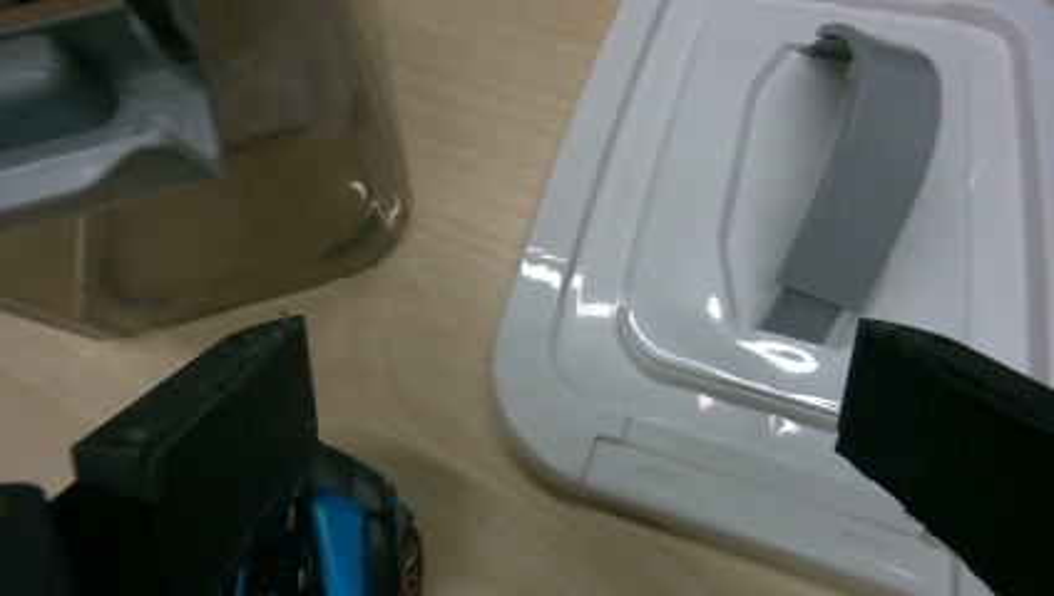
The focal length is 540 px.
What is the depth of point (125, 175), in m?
0.09
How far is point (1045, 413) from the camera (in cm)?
6.0
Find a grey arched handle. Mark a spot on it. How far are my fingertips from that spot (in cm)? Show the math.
Where the fingertips would meet: at (568, 329), depth ≈ 11.2 cm
Grey arched handle: at (851, 229), depth ≈ 14.7 cm
Forward = object depth − fingertip depth = 14.7 − 11.2 = 3.5 cm
Right of the fingertips ≈ 8.0 cm
Down from the fingertips ≈ -2.5 cm
Distance = √(forward² + right² + down²) = √(3.5² + 8.0² + (-2.5)²) = 9.1 cm
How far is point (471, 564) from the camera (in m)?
0.15
